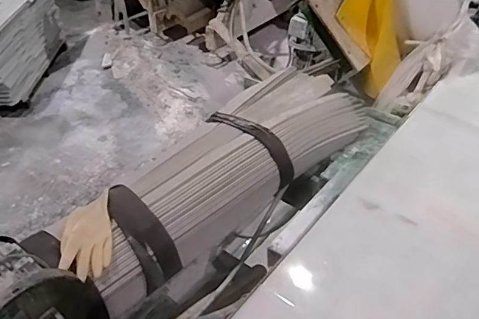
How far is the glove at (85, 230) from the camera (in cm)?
95.7
